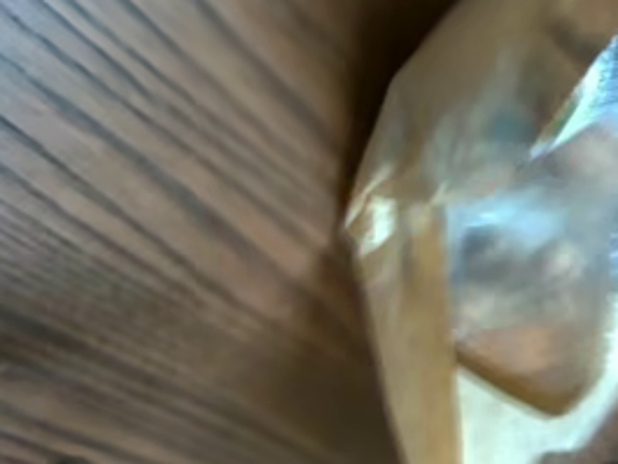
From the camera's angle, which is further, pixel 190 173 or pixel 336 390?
pixel 336 390

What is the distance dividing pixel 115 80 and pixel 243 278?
0.052 meters

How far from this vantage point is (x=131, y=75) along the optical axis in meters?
0.140

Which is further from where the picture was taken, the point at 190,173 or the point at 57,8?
the point at 190,173

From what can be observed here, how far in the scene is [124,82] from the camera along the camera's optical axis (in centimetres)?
14.0

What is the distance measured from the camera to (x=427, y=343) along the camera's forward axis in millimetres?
160

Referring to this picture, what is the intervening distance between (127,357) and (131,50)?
6.0 cm

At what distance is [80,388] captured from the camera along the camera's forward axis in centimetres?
14.7

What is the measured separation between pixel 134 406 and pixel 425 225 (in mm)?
70

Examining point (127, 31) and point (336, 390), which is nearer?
point (127, 31)

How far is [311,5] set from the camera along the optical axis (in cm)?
16.3

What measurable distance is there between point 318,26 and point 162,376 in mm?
82

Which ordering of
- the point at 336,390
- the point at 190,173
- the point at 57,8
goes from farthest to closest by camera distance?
1. the point at 336,390
2. the point at 190,173
3. the point at 57,8

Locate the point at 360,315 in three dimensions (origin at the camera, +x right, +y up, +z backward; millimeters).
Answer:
(13, -21, -194)

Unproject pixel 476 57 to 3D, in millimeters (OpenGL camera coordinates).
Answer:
(33, 35, -148)

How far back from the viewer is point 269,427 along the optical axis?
18.1 centimetres

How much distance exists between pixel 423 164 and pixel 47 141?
7.1cm

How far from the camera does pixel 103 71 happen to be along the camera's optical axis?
0.448 feet

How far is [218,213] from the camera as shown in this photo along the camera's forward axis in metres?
0.159

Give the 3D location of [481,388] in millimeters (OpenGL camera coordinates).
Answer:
(38, -34, -165)

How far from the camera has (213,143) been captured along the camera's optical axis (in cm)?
15.5

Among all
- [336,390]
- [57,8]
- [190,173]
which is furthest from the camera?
[336,390]

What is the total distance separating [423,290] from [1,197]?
0.083 meters
